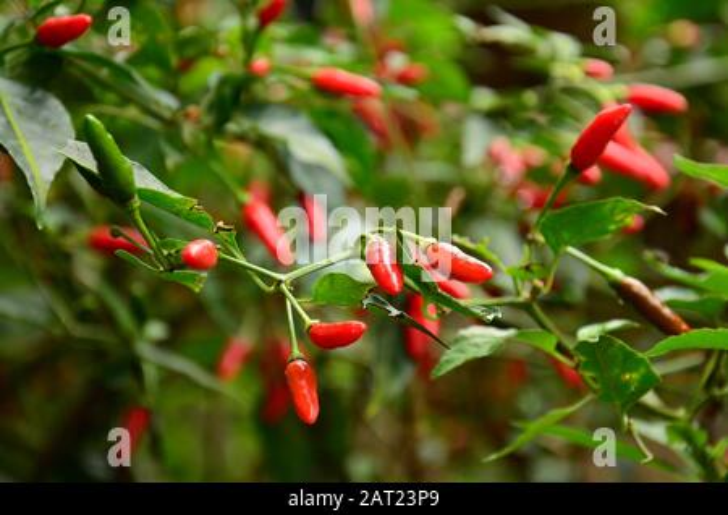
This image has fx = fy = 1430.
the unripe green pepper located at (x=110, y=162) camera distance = 35.9 cm
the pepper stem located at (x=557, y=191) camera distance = 41.5 cm
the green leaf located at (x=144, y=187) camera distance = 36.5 cm
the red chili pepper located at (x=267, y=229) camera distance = 48.4 cm
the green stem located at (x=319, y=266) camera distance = 37.6 cm
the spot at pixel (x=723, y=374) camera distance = 43.9 cm
